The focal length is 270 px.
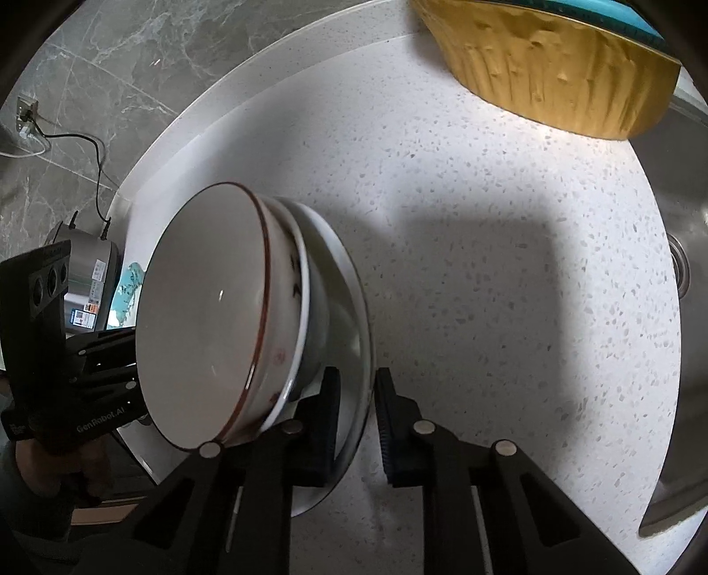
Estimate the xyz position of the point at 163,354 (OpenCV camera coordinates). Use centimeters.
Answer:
(-11.3, 3.1, 13.0)

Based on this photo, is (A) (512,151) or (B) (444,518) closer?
(B) (444,518)

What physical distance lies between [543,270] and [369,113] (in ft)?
0.590

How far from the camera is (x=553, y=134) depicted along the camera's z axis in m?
0.114

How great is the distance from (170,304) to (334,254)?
11.1cm

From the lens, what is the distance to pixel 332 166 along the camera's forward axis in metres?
0.188

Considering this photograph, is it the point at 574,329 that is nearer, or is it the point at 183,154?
the point at 574,329

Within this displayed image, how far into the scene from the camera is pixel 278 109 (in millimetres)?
253

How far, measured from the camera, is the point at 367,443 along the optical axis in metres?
0.135

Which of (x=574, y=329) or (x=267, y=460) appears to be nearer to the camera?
(x=267, y=460)

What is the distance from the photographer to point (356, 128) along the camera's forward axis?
18.7 centimetres

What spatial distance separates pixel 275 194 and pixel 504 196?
0.573 ft

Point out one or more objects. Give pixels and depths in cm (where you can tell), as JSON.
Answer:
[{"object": "red-rimmed top bowl", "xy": [198, 319], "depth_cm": 14.3}, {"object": "steel cooker", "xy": [85, 274]}]

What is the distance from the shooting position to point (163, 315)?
13.8 cm

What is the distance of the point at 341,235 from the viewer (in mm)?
169

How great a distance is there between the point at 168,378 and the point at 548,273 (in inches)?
8.33

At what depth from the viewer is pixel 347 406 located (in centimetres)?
10.1

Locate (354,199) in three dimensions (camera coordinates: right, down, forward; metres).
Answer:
(0.000, -0.069, 0.171)
